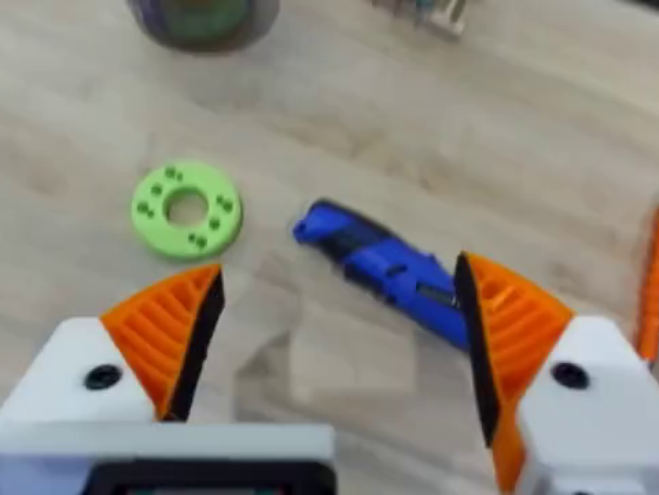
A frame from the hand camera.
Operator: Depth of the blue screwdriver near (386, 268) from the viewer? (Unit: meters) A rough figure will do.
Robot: 0.40 meters
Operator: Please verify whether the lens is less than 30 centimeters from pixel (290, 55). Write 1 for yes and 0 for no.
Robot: 0
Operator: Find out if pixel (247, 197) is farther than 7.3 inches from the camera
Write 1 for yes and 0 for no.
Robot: 1
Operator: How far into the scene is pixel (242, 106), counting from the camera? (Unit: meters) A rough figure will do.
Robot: 0.47 meters
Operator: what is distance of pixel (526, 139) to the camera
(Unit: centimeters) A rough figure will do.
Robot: 49 centimeters
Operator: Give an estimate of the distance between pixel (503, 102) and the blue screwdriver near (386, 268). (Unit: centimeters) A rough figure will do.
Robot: 23 centimeters
